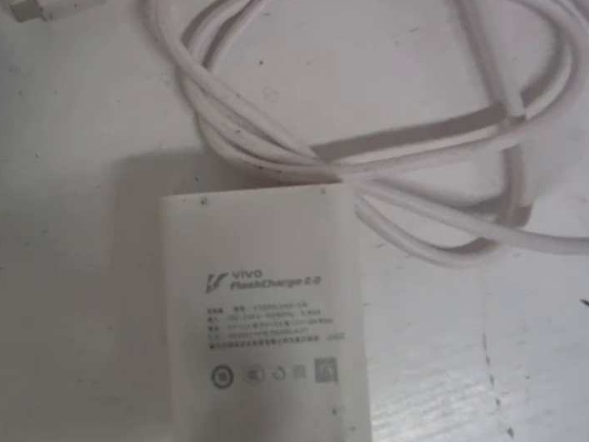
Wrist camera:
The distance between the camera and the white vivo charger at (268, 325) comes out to 13.3 centimeters.
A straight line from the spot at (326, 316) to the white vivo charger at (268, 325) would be 1.3 centimeters long.
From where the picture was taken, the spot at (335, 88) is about 15.9 centimeters away.
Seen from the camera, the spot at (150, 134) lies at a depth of 14.7 centimeters.
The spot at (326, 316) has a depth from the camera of 13.6 centimeters.
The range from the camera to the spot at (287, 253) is 13.4 centimeters.
